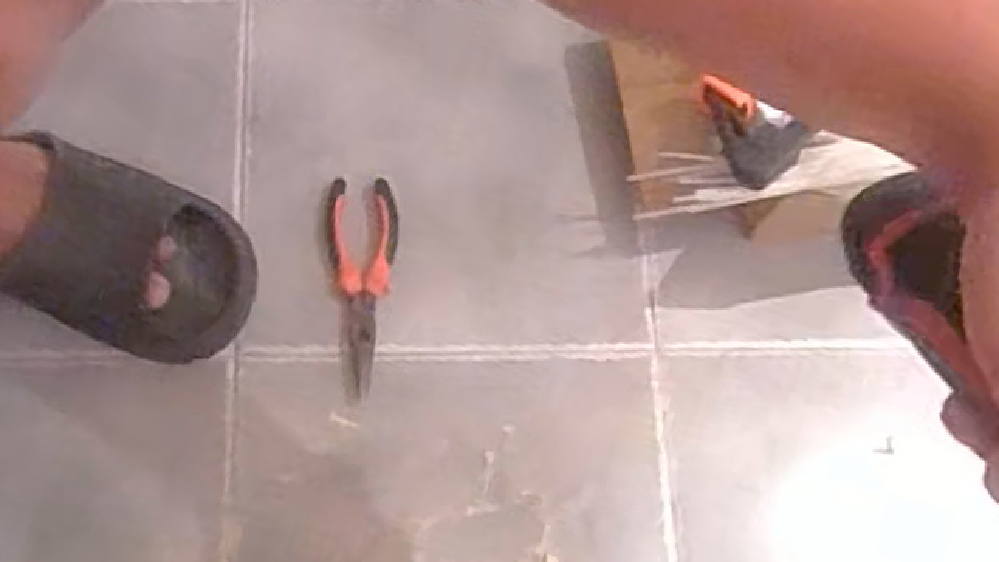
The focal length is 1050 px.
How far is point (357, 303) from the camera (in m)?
0.747
